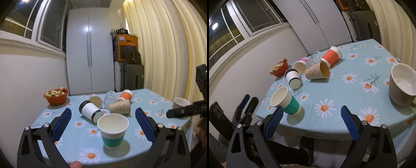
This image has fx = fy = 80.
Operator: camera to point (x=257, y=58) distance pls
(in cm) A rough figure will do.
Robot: ~72 cm.
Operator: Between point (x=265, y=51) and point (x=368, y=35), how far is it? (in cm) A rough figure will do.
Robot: ~140 cm.
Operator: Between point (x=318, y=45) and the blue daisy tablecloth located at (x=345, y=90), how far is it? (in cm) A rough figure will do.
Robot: ~158 cm.
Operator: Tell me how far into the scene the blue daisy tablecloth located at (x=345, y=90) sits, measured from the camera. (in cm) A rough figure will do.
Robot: ~23 cm.
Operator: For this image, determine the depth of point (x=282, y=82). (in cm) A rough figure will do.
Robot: ~51 cm.
